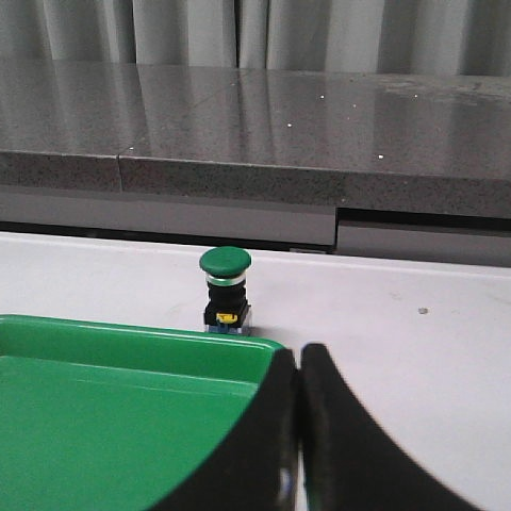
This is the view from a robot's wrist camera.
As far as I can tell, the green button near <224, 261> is 15.2 inches from the camera.
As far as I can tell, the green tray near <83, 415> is 13.8 inches from the camera.
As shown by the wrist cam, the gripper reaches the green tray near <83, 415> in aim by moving down.
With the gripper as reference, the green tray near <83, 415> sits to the left.
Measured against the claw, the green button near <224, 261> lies left.
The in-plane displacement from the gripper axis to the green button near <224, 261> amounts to 2.3 inches left and 3.1 inches down.
